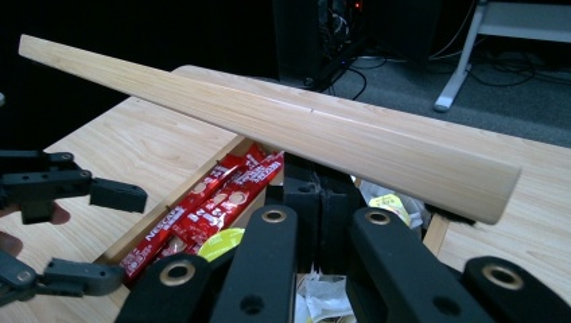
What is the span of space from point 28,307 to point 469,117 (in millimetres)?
1589

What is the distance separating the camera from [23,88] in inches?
31.20

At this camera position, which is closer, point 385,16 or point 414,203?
point 414,203

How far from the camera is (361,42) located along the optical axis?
1858 millimetres

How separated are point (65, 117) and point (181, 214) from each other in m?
0.863

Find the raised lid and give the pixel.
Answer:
[303,127]

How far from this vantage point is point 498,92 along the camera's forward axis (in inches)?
58.19

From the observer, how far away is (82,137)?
51.9cm

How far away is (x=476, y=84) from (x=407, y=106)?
425mm

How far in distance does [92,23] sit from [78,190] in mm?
944

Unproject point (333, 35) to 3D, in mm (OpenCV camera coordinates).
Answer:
(273, -711, 1650)

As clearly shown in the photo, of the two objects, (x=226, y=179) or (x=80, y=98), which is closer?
(x=226, y=179)

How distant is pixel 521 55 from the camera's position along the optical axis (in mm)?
1679

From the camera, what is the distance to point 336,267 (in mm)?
81

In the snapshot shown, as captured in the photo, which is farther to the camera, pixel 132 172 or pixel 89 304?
pixel 132 172

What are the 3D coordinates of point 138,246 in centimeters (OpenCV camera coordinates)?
(-12.5, 7.3, 24.7)

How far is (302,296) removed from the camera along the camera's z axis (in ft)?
0.679

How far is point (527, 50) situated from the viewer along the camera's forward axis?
5.635 feet
